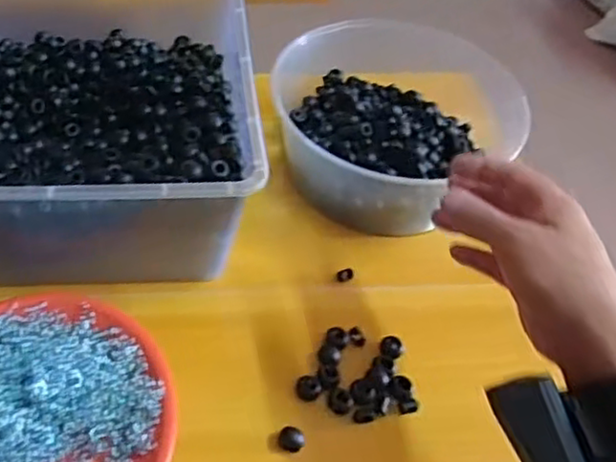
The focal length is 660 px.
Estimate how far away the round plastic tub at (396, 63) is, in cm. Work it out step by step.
Endpoints: (275, 110), (530, 110)
Actual size ≈ 24.8 cm
Apparent size = 530 − 275 = 255 px
Distance from the camera = focal length × actual size / apparent size = 660 × 24.8 / 255 = 64.2 cm
